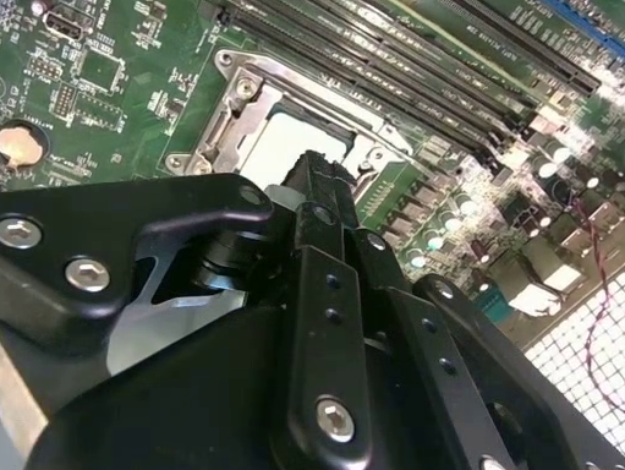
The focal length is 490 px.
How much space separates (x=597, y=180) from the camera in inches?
9.46

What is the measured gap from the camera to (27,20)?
183 mm

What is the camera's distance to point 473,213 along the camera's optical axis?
261mm

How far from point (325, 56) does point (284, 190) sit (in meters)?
0.093

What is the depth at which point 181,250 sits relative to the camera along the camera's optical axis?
0.104m

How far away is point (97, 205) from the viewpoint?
0.267 ft

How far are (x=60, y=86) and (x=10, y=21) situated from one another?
0.100 ft

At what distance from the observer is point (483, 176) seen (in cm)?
24.8

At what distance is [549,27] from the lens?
0.671 feet

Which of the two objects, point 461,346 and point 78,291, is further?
point 461,346

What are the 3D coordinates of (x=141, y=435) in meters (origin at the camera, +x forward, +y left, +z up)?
(0.057, 0.020, -0.023)

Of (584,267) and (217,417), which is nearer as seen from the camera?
(217,417)

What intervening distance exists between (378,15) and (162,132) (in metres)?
0.108

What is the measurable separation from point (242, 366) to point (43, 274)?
31 millimetres

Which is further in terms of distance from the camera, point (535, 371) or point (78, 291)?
point (535, 371)

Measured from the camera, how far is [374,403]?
80 mm

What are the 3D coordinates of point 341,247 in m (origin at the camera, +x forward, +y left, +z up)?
(0.114, -0.007, -0.003)
